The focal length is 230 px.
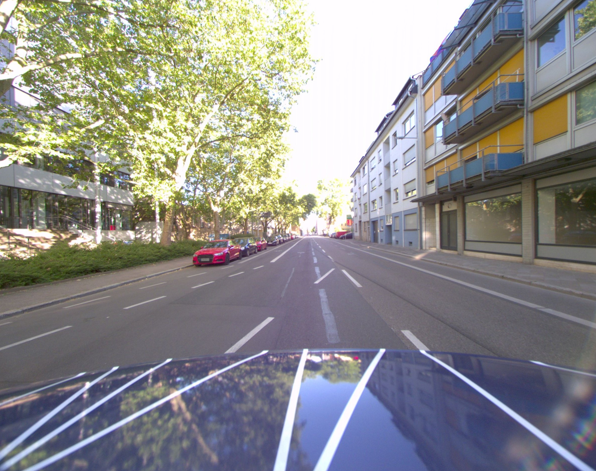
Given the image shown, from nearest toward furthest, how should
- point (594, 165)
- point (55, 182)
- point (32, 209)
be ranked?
point (594, 165), point (32, 209), point (55, 182)

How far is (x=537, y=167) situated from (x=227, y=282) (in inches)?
448

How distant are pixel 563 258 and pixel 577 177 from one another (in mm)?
2718

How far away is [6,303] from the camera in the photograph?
20.8 ft

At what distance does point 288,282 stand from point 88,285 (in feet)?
23.7

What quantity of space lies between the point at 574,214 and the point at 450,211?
20.4 feet

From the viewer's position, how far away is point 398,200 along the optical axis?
2304 cm

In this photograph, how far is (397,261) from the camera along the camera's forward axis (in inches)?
513

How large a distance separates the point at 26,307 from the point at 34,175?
64.5 feet

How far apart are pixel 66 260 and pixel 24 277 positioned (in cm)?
199

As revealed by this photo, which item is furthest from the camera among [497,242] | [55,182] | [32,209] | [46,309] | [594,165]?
[55,182]

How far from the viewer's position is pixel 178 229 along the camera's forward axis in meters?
42.6

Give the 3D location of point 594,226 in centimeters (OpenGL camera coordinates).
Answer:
(1661, 50, -1203)

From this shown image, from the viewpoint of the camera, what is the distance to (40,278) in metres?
8.06

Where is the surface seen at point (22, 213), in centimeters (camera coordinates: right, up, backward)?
(-2081, 167, -1807)

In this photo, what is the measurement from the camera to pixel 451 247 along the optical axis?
1363cm

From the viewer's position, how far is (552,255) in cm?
784

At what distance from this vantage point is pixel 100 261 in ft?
33.4

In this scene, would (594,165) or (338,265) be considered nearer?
(594,165)

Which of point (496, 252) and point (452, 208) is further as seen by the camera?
point (452, 208)

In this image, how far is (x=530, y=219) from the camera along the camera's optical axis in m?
8.54

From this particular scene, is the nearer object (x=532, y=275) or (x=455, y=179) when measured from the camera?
(x=532, y=275)

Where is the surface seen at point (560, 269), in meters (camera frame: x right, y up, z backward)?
(9.20, -1.19, -7.58)
